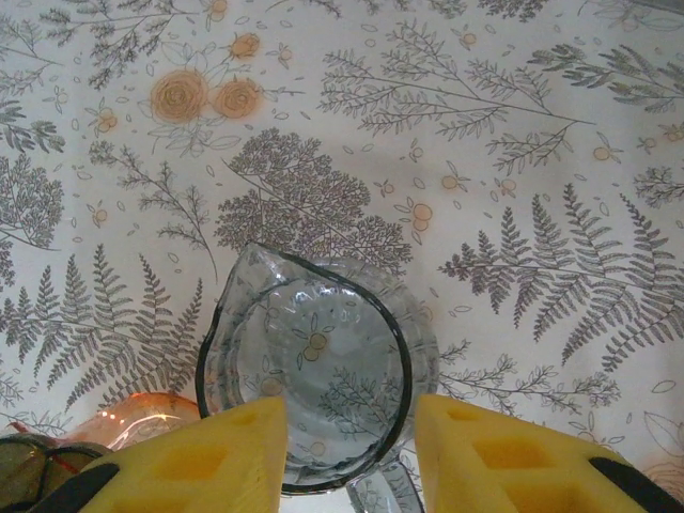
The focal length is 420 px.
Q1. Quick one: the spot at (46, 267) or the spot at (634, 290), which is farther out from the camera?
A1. The spot at (46, 267)

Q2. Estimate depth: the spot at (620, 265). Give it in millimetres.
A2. Approximately 229 mm

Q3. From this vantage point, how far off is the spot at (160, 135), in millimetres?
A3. Approximately 274 mm

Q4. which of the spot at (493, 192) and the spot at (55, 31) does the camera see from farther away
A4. The spot at (55, 31)

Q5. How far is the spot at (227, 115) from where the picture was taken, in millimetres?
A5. Approximately 271 mm

